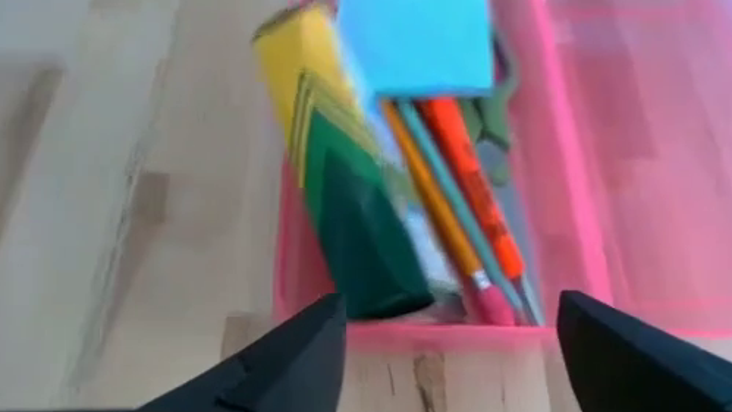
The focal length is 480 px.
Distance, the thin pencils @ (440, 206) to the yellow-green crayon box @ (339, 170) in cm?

About 8.7 cm

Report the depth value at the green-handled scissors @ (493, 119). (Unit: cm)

About 24.0 cm

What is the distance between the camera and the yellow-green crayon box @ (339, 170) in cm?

About 14.0 cm

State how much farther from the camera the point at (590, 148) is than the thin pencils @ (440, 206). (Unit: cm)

About 3.9 cm

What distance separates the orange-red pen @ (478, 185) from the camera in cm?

About 22.1 cm

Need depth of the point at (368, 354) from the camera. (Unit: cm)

About 19.1 cm

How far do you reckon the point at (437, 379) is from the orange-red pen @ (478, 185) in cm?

About 9.0 cm

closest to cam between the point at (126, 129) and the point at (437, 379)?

The point at (437, 379)

